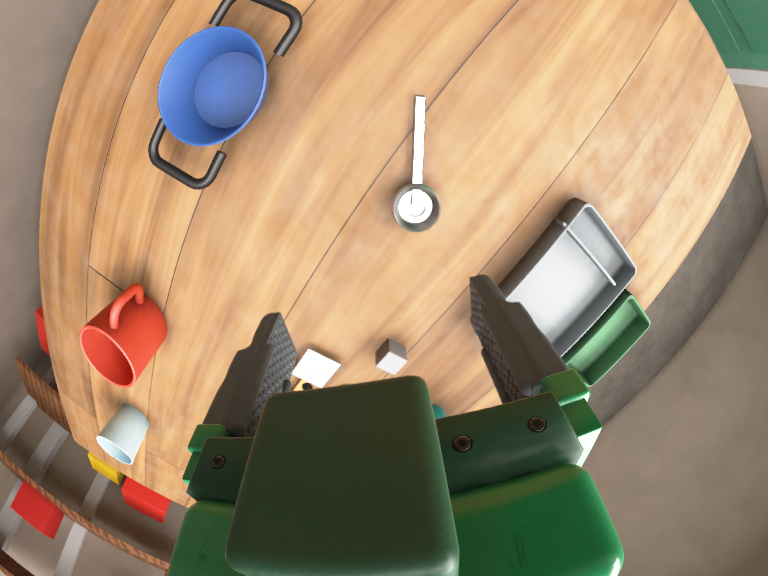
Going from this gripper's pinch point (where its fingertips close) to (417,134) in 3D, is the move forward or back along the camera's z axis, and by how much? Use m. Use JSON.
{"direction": "forward", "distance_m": 0.085}

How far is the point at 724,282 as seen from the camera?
129.4 cm

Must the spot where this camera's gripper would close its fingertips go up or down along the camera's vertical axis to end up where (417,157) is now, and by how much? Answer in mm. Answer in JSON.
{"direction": "up", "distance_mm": 126}

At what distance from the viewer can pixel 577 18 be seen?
18.4 cm

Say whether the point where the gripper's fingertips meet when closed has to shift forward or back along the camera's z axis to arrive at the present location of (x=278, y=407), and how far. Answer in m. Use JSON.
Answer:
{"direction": "back", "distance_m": 0.105}

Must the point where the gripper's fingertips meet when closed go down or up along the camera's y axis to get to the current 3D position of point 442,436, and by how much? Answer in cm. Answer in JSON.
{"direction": "down", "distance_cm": 1.8}

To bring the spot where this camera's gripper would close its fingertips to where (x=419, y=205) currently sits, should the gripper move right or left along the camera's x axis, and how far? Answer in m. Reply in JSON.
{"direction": "right", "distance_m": 0.034}

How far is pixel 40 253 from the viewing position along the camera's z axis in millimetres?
271

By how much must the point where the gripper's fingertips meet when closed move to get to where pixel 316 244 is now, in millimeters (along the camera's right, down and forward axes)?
(-61, -57, 136)

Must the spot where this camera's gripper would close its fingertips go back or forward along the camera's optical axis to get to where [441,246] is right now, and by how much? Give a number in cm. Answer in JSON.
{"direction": "forward", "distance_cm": 14.1}

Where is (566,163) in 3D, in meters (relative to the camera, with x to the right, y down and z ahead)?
(0.181, -0.123, 0.259)

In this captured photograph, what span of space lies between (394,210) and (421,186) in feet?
0.103

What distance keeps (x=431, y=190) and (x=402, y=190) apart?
0.025 metres

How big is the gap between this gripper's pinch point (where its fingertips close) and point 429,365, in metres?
0.235

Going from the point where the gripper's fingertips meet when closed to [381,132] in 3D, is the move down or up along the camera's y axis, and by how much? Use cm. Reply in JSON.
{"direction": "up", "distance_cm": 14.8}

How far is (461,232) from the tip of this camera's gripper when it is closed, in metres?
0.170

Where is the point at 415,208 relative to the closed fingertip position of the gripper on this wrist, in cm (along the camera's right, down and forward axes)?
(3.1, -8.6, 11.5)

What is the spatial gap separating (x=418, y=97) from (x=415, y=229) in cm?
11.6

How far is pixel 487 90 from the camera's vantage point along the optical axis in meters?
0.228

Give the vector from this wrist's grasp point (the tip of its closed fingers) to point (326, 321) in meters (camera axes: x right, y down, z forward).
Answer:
(-0.059, 0.021, 0.178)
